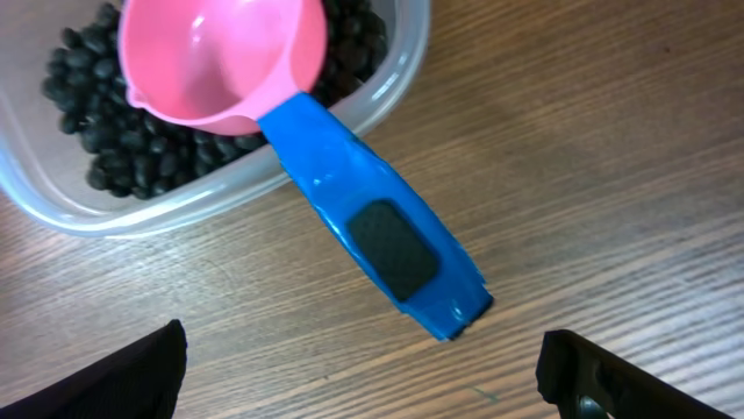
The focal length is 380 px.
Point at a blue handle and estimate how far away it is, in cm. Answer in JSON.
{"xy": [384, 222], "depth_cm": 10.0}
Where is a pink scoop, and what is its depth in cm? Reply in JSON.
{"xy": [221, 57], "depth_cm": 15.0}
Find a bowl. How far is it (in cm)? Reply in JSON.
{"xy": [71, 214], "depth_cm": 12.9}
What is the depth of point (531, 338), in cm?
19.0
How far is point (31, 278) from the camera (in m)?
0.214
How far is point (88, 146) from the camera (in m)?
0.153
